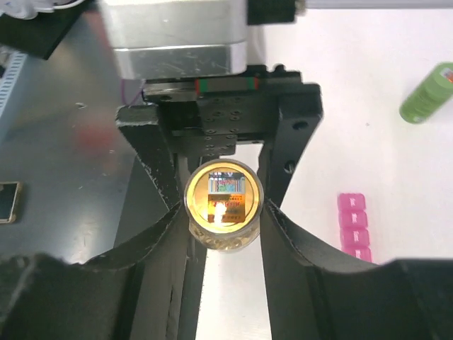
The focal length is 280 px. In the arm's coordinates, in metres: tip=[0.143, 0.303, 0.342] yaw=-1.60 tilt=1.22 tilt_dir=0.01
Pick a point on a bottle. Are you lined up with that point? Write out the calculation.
Bottle: pixel (434, 90)
Going straight down, the gripper lands at: (224, 206)
Gap right in the picture: about 0.299 m
Gap up in the picture: about 0.230 m
Picture right, in the arm's axes = (cos(yaw), sin(yaw)) = (cos(-1.60), sin(-1.60)) = (-0.029, -1.000)
Picture up, in the arm's axes = (-sin(yaw), cos(yaw)) = (1.000, -0.029)
Move = gap right * picture right + gap up * picture up = 0.299 * (-0.029, -1.000) + 0.230 * (1.000, -0.029) = (0.221, -0.306) m
Goal = tip + move = (0.143, 0.303) + (0.221, -0.306) = (0.364, -0.003) m
Distance to move = sqrt(0.221^2 + (-0.306)^2) = 0.377 m
Lined up (within 0.02 m)? 0.377 >= 0.02, so no
